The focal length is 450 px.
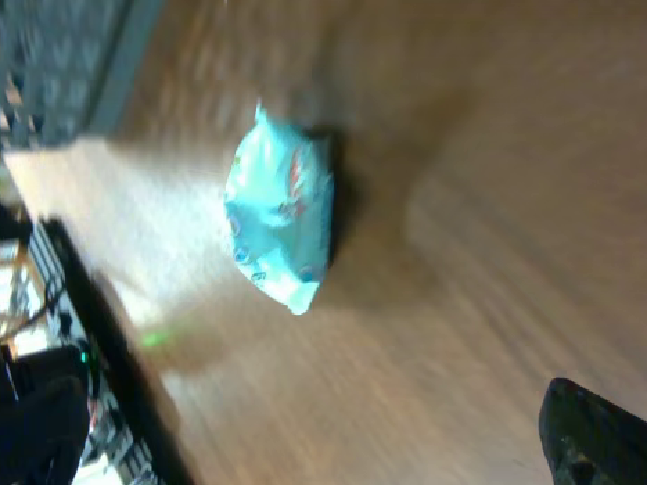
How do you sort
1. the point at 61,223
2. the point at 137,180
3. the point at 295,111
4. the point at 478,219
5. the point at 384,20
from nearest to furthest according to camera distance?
the point at 478,219, the point at 384,20, the point at 295,111, the point at 137,180, the point at 61,223

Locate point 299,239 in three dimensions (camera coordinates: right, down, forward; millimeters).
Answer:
(-13, -2, 252)

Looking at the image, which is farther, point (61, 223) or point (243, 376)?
point (61, 223)

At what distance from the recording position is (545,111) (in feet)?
0.668

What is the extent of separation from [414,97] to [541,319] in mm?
128

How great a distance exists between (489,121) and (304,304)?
0.433 ft

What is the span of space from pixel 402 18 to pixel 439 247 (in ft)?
0.409

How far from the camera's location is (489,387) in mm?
227

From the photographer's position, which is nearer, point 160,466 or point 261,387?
point 261,387

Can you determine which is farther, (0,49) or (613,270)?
(0,49)

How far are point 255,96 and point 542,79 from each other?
0.609 feet

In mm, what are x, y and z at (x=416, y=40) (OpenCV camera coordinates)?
(49, -107, 239)

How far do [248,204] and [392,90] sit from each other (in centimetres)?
10.1

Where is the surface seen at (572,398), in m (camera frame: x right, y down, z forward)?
(0.047, 0.029, 0.086)

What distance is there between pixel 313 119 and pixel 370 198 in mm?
66

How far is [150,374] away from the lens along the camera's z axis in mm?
430

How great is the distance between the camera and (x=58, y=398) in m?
0.084

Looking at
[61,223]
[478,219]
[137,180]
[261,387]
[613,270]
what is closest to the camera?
[613,270]

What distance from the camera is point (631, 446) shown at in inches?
2.77

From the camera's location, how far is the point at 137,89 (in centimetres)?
40.7

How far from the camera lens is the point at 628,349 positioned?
19.1 centimetres

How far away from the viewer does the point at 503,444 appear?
22.5cm

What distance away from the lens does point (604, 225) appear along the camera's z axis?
0.632 ft
